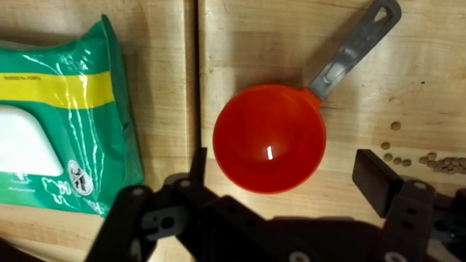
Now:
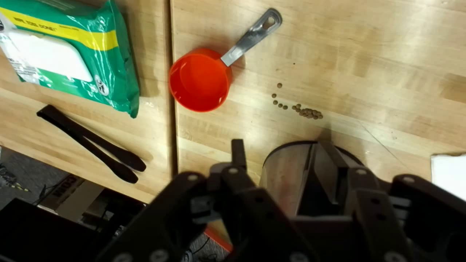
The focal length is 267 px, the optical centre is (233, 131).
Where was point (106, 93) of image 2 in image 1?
[88, 190]
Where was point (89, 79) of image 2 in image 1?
[57, 171]
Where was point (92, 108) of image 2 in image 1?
[60, 225]
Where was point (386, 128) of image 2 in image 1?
out of view
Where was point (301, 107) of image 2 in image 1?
[437, 157]
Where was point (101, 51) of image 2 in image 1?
[81, 111]
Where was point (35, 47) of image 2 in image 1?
out of view
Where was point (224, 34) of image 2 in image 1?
[294, 55]
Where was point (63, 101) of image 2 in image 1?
[9, 222]
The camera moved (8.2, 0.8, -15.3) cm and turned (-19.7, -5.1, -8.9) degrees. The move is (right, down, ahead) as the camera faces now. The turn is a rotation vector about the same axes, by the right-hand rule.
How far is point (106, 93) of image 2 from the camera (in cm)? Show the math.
In image 1: (88, 190)
Lens distortion: small
Without the rotation = (88, 190) rotated by (19.7, 5.1, 8.9) degrees = (118, 77)
Disparity in y = 77 - 93 = -16 px
Pixels from centre = 77 - 131 = -54 px
Depth = (focal length · move down - pixels from centre · move ahead) / disparity = (267 · 0.8 - (-54) · (-15.3)) / (-16) = (213.6 - 826.2) / (-16) = -612.6 / (-16) = 38.3 cm
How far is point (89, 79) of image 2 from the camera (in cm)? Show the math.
In image 1: (57, 171)
Lens distortion: small
Without the rotation = (57, 171) rotated by (19.7, 5.1, 8.9) degrees = (89, 53)
Disparity in y = 53 - 79 = -26 px
Pixels from centre = 53 - 131 = -78 px
Depth = (focal length · move down - pixels from centre · move ahead) / disparity = (267 · 0.8 - (-78) · (-15.3)) / (-26) = (213.6 - 1193.4) / (-26) = -979.8 / (-26) = 37.7 cm
